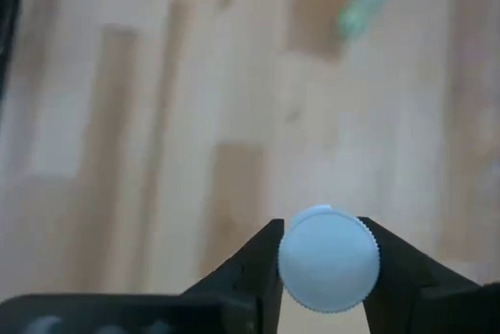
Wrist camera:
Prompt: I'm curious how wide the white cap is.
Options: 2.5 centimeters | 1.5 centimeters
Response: 2.5 centimeters

